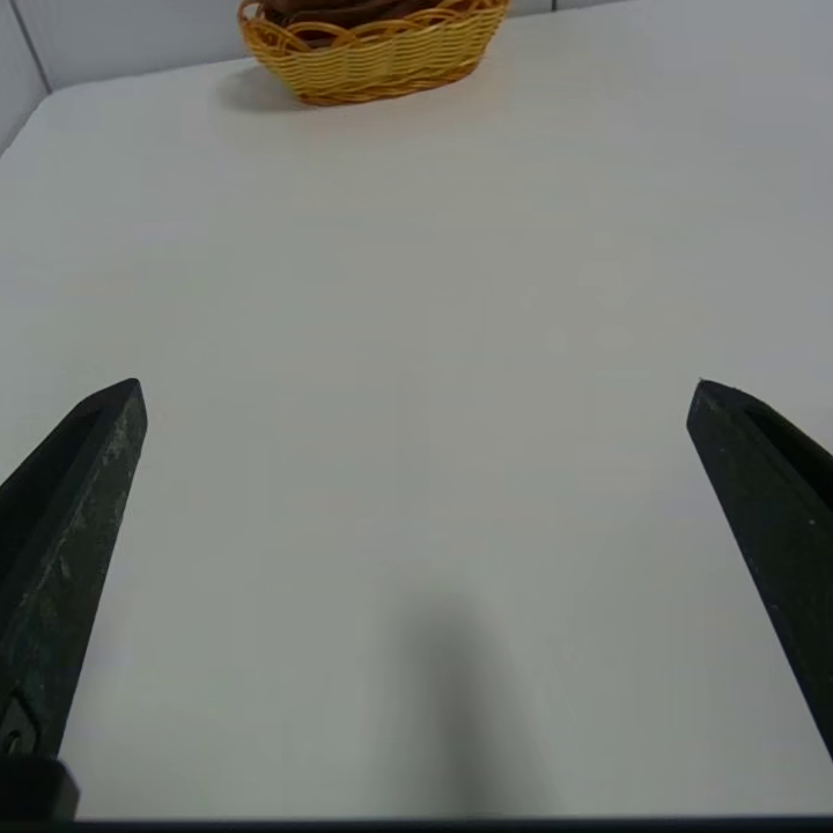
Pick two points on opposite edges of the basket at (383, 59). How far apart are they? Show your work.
True size ≈ 14.5 cm
Edge pixels: (251, 52), (483, 52)
Apparent size = 483 - 251 = 232 px
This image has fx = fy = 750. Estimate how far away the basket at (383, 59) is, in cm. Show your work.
Depth = focal length × true size / apparent size = 750 × 14.5 / 232 = 46.9 cm
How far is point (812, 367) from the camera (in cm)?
26.7
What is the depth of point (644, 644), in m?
0.20
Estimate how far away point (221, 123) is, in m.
0.49
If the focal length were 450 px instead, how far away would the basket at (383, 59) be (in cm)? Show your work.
Depth = focal length × true size / apparent size = 450 × 14.5 / 232 = 28.1 cm
